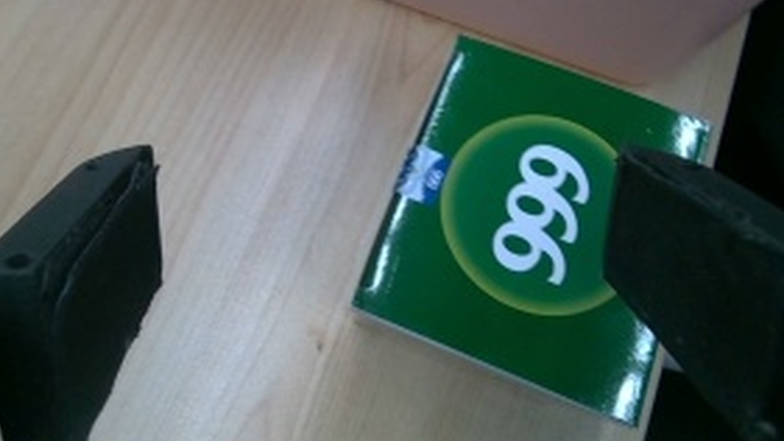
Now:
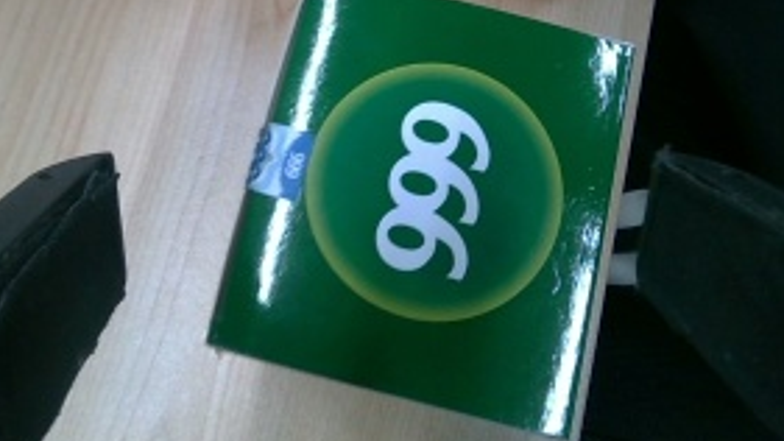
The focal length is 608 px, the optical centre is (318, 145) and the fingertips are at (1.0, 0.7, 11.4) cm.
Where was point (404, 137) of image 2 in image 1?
[522, 169]
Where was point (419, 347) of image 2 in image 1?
[519, 332]
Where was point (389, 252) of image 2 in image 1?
[502, 255]
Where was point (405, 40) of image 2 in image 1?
[527, 96]
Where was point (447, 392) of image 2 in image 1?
[536, 369]
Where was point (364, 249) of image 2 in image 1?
[483, 250]
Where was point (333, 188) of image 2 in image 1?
[462, 200]
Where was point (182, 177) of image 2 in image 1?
[307, 196]
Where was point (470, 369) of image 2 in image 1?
[557, 355]
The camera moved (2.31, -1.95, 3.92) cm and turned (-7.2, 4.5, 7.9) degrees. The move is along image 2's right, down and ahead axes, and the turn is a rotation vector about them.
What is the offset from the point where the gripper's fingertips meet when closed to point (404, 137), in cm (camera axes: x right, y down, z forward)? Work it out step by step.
Match in image 1: (522, 169)
Lens distortion: small
Without the rotation = (522, 169) rotated by (7.2, -4.5, -7.9) degrees = (467, 68)
Shift in y = 68 - 137 = -69 px
Pixels from centre = 68 - 145 = -77 px
Depth = (focal length * move down - pixels from centre * move ahead) / shift = (608 * (-1.95) - (-77) * 3.92) / (-69) = (-1185.6 - (-301.84)) / (-69) = -883.76 / (-69) = 12.8 cm
Right of the camera = (x - centre x) * depth / focal length = (404 - 318) * 12.8 / 608 = 1.8 cm
Down from the camera = (y - centre y) * depth / focal length = (137 - 145) * 12.8 / 608 = -0.2 cm
Offset = (right, down, depth) - fingertips = (1.8, -0.2, 12.8) - (1.0, 0.7, 11.4) = (0.8, -0.9, 1.4) cm
Would closing now pinch that exact spot? no
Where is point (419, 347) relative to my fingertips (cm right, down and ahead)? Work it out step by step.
Match in image 1: (519, 332)
Lens distortion: small
Without the rotation = (519, 332) rotated by (7.2, -4.5, -7.9) degrees = (480, 224)
Shift in y = 224 - 347 = -123 px
Pixels from centre = 224 - 145 = 79 px
Depth = (focal length * move down - pixels from centre * move ahead) / shift = (608 * (-1.95) - 79 * 3.92) / (-123) = (-1185.6 - 309.68) / (-123) = -1495.28 / (-123) = 12.2 cm
Right of the camera = (x - centre x) * depth / focal length = (419 - 318) * 12.2 / 608 = 2.0 cm
Down from the camera = (y - centre y) * depth / focal length = (347 - 145) * 12.2 / 608 = 4.1 cm
Offset = (right, down, depth) - fingertips = (2.0, 4.1, 12.2) - (1.0, 0.7, 11.4) = (1.0, 3.4, 0.8) cm
Would closing now pinch that exact spot? no
